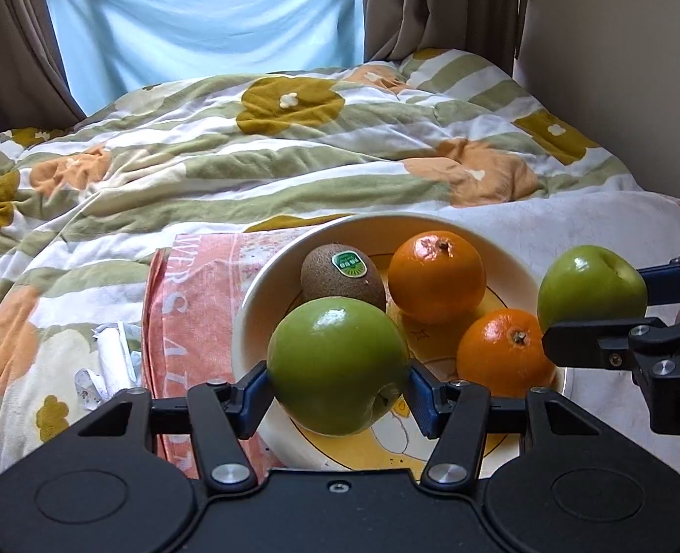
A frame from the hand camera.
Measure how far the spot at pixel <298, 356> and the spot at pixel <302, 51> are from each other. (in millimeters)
1437 mm
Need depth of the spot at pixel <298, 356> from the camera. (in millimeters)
118 mm
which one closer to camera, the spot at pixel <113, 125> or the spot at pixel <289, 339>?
The spot at pixel <289, 339>
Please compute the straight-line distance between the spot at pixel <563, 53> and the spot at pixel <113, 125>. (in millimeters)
1509 mm
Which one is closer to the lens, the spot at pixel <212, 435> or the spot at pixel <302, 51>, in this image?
The spot at pixel <212, 435>
